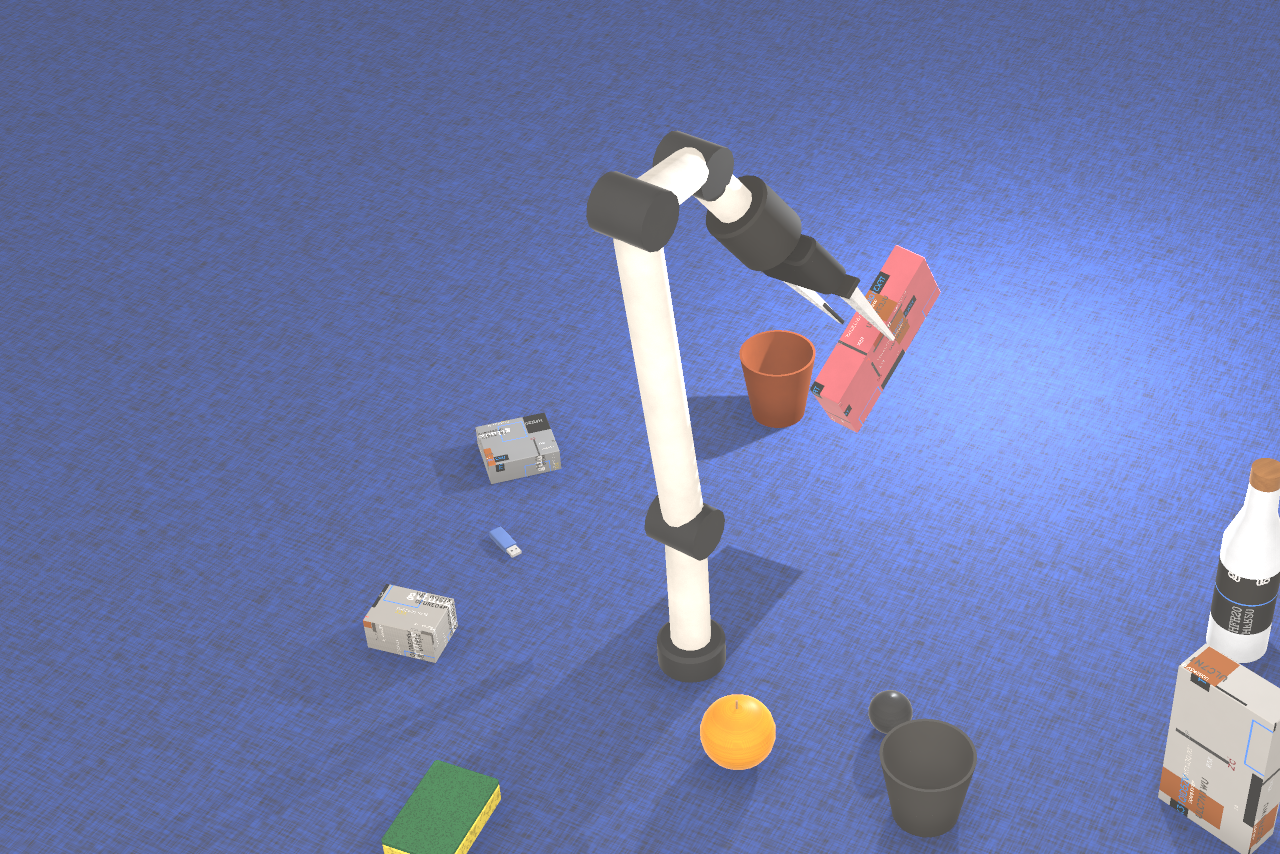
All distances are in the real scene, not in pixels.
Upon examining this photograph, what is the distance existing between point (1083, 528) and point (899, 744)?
1.400ft

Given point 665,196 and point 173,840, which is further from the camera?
point 173,840

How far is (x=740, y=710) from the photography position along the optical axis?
196.3 cm

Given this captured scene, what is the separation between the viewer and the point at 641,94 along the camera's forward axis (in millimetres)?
2988

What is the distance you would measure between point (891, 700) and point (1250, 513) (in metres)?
0.384

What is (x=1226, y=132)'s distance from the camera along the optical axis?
2.824m

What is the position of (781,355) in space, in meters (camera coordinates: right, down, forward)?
(0.164, -0.083, 2.404)

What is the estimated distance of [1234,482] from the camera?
2.274m

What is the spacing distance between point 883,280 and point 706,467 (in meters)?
0.329

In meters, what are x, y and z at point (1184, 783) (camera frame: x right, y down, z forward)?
(0.500, 0.327, 1.898)

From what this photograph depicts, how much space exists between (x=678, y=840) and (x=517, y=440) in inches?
23.16

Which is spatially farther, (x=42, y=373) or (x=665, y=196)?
(x=42, y=373)

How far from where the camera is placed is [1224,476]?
2282mm

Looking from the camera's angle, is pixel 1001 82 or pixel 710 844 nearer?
pixel 710 844

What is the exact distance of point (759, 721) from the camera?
1.960 metres

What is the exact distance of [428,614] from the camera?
2.124 m

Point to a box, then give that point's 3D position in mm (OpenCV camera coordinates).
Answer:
(518, 448), at (-138, 24, 2342)

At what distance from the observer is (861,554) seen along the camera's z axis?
2217 millimetres
